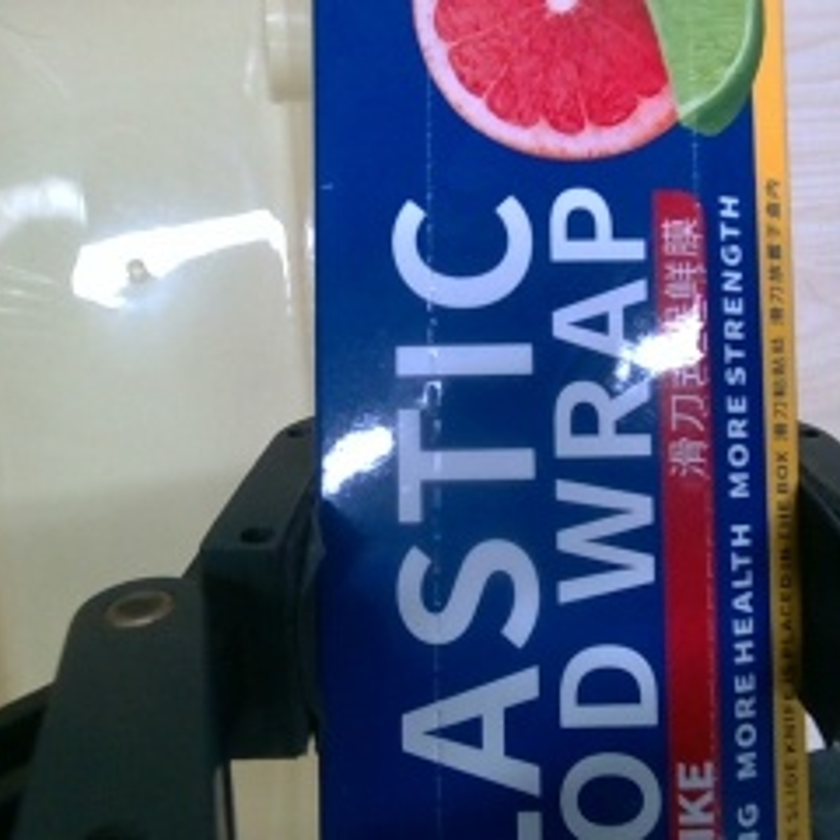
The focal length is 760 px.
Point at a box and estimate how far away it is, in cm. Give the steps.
Position in the image: (558, 421)
Edge pixels: (321, 422), (797, 416)
Apparent span = √((797 - 321)² + (422 - 416)²) = 476 px
Actual span ≈ 5.2 cm
Distance from the camera = focal length × actual span / apparent span = 760 × 5.2 / 476 = 8.3 cm
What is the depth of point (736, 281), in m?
0.08
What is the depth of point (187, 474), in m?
0.34
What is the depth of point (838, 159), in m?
0.39
